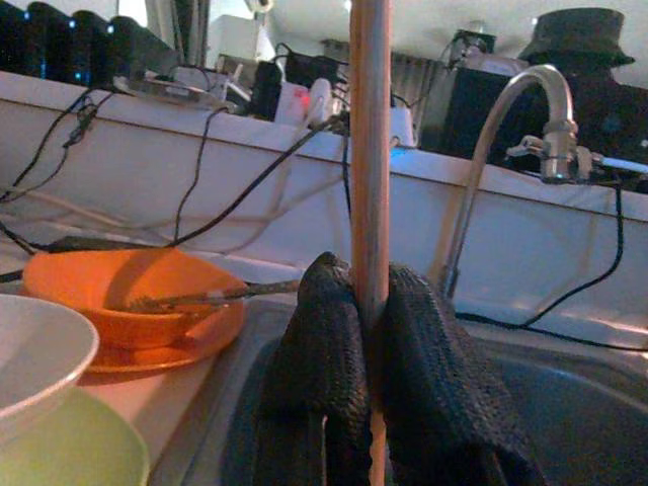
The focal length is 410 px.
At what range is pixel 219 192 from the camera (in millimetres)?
553

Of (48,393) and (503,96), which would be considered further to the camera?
(503,96)

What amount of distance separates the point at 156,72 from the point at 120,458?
57.5 centimetres

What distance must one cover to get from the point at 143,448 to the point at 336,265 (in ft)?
0.809

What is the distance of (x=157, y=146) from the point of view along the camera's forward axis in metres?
0.545

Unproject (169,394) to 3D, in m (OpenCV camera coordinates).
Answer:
(-0.126, 0.124, 0.337)

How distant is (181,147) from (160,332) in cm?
27.6

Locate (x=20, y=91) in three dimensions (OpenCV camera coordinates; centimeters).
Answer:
(-39.1, -19.7, 53.0)

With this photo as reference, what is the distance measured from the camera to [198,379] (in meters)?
0.364

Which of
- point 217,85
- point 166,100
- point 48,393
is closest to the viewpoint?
point 48,393

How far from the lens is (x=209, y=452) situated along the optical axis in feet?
0.944

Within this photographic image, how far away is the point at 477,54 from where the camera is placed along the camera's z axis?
600 mm

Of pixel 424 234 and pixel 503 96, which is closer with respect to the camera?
pixel 503 96

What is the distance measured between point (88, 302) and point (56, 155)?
26.5 centimetres

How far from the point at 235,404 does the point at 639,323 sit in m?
0.592

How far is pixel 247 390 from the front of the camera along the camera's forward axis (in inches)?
14.57

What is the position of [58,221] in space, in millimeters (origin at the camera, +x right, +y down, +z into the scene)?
(-373, -31, 577)

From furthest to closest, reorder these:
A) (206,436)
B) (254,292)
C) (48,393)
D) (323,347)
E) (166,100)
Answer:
(166,100)
(254,292)
(206,436)
(48,393)
(323,347)

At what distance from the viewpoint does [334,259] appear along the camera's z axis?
0.092 meters

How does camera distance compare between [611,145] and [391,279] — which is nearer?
[391,279]

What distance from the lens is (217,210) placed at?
0.558m

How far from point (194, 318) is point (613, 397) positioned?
18.89 inches

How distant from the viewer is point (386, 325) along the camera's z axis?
0.077 m
